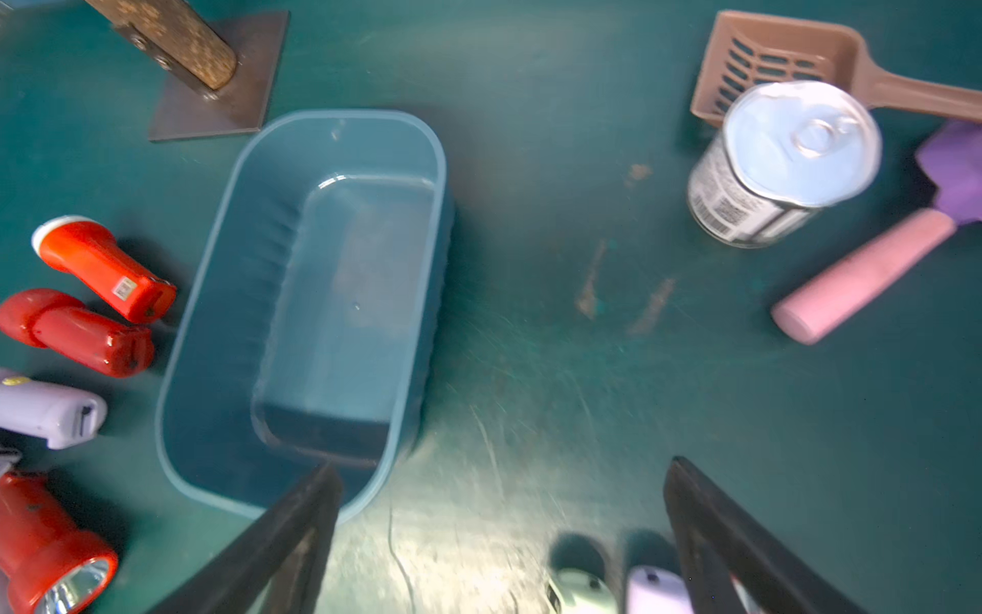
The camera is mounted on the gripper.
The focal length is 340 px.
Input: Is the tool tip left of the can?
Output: Yep
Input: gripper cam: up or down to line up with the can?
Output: Up
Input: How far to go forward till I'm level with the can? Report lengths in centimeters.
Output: 14.7 cm
